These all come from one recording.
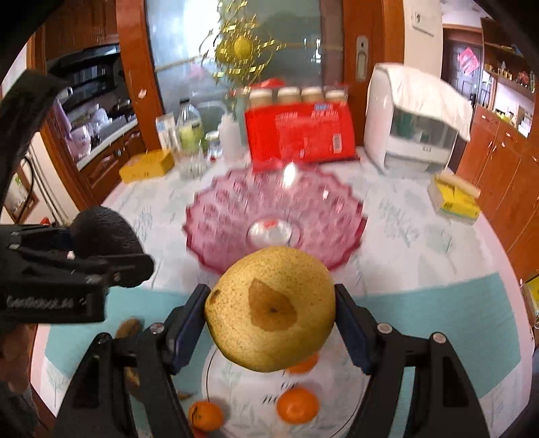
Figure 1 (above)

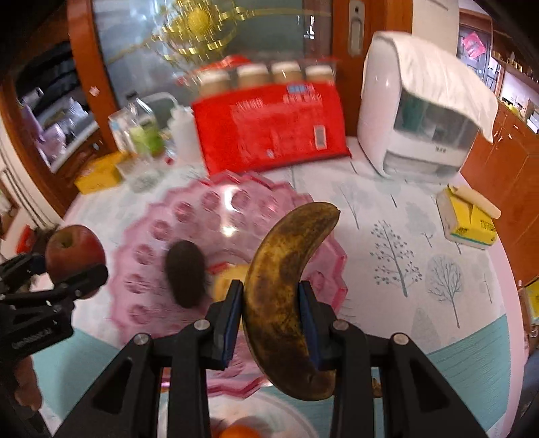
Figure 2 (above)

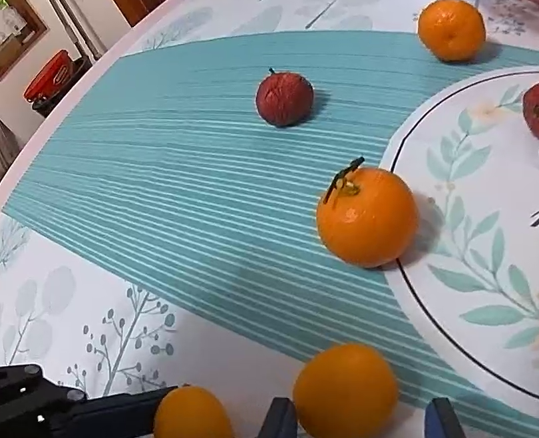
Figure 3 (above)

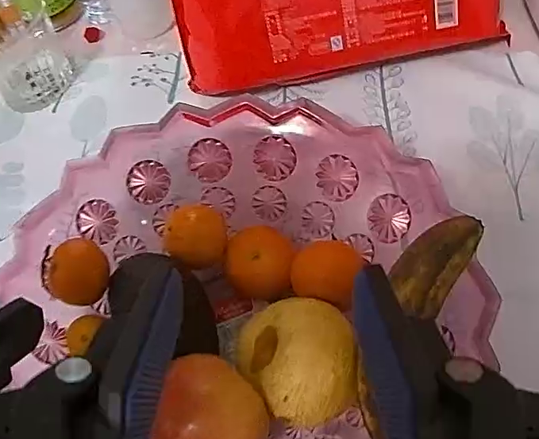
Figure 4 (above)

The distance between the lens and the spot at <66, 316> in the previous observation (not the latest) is 0.232 m.
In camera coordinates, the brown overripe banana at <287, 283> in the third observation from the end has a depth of 0.109 m.
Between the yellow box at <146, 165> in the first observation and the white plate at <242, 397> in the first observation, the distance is 0.614 m.
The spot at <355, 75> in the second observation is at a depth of 0.347 m.
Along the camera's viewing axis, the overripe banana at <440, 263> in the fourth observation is 0.226 m out.
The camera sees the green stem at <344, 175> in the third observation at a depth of 0.149 m.
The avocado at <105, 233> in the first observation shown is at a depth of 0.110 m.
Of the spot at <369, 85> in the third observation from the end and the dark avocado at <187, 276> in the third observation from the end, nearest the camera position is the dark avocado at <187, 276> in the third observation from the end.
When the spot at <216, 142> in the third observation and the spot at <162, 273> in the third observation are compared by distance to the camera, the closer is the spot at <162, 273> in the third observation.
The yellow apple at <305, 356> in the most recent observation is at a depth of 0.222 m.
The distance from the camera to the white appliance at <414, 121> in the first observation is 0.350 m.
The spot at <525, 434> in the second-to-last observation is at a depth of 0.101 m.
